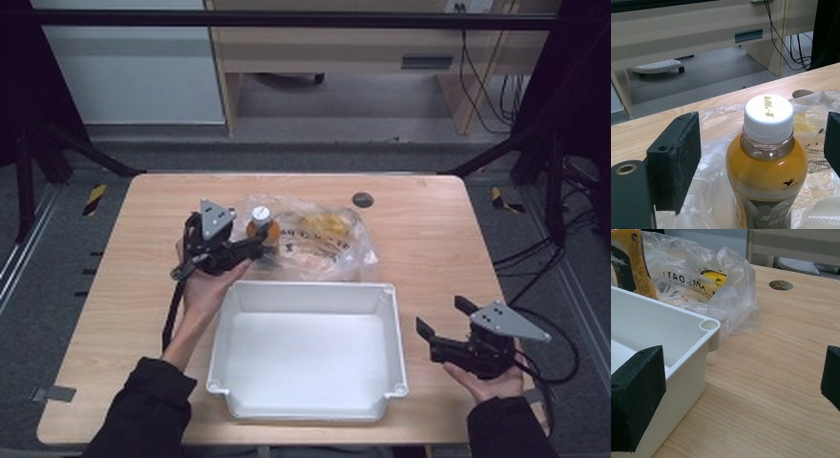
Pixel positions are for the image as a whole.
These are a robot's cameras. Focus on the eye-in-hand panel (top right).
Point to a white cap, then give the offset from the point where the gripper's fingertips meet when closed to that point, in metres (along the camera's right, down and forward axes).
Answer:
(768, 116), offset (0.006, -0.007, 0.005)

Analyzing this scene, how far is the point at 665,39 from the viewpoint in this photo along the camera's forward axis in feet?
4.151

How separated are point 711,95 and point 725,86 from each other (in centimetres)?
16.0

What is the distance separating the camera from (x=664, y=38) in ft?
4.132

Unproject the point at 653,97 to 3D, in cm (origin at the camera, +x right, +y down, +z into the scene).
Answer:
(-53.9, -12.6, 160.4)

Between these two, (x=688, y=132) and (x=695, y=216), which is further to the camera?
(x=695, y=216)

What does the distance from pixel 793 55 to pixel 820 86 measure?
140.1cm

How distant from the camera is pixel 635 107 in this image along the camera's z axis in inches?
59.96

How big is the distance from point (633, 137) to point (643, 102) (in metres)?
1.285

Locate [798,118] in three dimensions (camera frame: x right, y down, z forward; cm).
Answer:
(10.0, 0.6, 27.6)

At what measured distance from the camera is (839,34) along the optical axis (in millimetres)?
1270

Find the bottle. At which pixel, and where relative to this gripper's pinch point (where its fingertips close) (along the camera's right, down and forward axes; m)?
(766, 167), offset (0.007, 0.025, 0.015)

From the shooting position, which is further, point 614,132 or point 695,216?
point 614,132

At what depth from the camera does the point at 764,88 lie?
1.493 ft

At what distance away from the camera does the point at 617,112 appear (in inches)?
54.64

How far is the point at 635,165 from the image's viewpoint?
0.070m

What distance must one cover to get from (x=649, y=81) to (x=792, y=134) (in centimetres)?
183.1

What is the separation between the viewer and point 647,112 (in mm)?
1465
